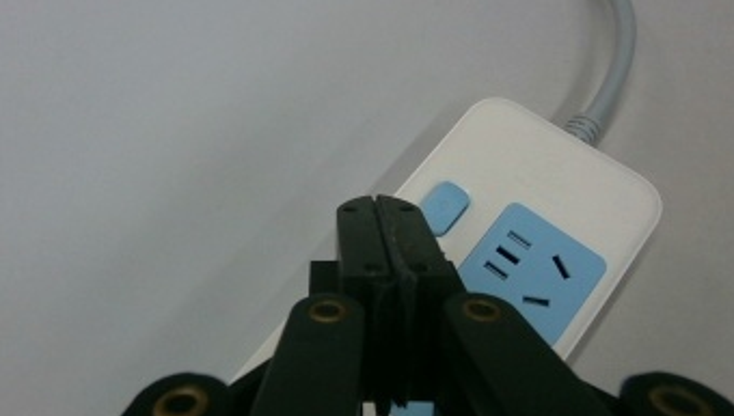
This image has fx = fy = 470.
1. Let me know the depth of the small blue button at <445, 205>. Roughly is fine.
Roughly 0.16 m.
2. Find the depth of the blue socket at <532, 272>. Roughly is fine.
The depth is 0.15 m.
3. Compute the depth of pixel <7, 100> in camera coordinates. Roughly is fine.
Estimated at 0.22 m.
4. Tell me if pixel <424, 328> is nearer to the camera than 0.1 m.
Yep.
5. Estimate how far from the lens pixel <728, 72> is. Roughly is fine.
Close to 0.21 m.
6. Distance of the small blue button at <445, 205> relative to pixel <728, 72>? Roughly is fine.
I get 0.15 m.
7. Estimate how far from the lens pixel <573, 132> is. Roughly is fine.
It's 0.18 m away.
